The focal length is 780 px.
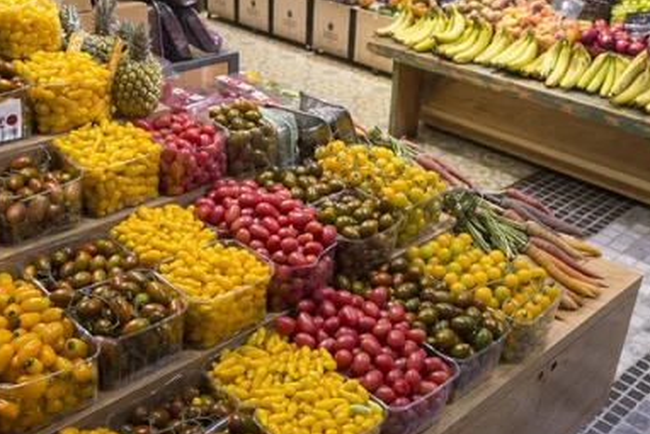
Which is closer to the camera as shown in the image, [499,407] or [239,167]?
[499,407]

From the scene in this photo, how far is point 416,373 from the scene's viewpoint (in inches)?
82.1

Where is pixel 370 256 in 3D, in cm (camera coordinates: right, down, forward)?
(15, 13, 253)

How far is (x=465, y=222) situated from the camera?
284 centimetres

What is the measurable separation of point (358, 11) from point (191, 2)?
2930 millimetres

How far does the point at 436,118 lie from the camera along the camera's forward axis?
5.57 meters

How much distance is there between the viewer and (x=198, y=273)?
2151mm

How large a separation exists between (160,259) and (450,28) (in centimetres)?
361

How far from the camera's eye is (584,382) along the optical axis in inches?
108

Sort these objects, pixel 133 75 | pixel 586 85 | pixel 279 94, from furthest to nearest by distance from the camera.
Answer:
pixel 586 85 > pixel 279 94 > pixel 133 75

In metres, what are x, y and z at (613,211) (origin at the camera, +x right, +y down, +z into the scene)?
(1.72, -0.03, 4.62)

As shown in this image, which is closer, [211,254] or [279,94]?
[211,254]

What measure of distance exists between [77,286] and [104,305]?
0.16 m

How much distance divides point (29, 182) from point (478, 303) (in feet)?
4.56

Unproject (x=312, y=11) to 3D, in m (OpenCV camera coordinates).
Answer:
(-0.12, -1.88, 7.03)

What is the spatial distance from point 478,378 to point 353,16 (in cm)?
497

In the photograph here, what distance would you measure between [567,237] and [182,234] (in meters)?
1.57

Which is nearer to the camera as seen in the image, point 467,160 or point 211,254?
point 211,254

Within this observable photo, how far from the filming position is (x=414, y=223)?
8.86 feet

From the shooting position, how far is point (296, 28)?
7.26m

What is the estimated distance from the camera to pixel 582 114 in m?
4.41

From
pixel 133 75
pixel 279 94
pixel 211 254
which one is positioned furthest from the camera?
pixel 279 94

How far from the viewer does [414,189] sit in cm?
266
